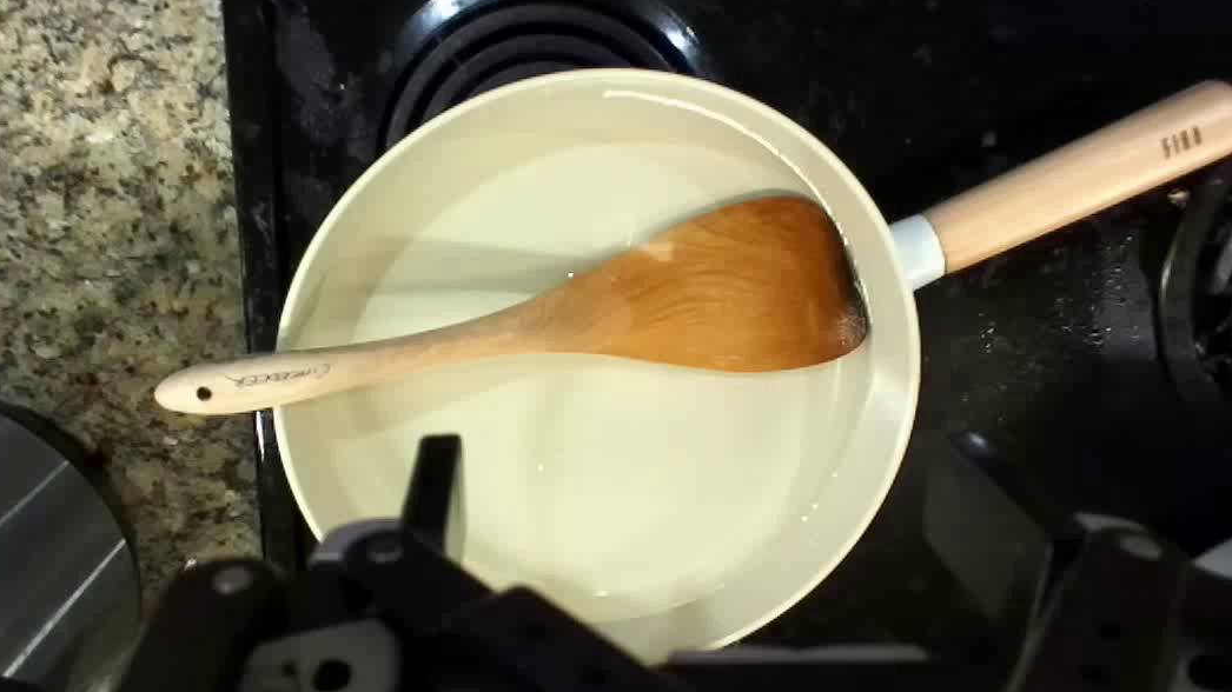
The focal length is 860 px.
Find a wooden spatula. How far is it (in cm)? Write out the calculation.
Position in the image: (732, 295)
Edge pixels: (162, 405), (850, 268)
Size in the image = √((850 - 162)² + (405 - 268)²) = 702 px
Real size ≈ 31.3 cm
Depth = focal length · real size / size in the image = 860 · 31.3 / 702 = 38.3 cm
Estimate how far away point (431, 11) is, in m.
0.383
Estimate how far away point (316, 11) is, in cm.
38.3
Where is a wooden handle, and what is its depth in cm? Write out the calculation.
Position in the image: (1187, 131)
Edge pixels: (1074, 142), (1104, 207)
Size in the image = √((1104 - 1074)² + (207 - 142)²) = 72 px
Real size ≈ 3.2 cm
Depth = focal length · real size / size in the image = 860 · 3.2 / 72 = 38.2 cm
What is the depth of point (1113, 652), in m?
0.088
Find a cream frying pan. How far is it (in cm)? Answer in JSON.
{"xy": [674, 486], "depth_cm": 45.2}
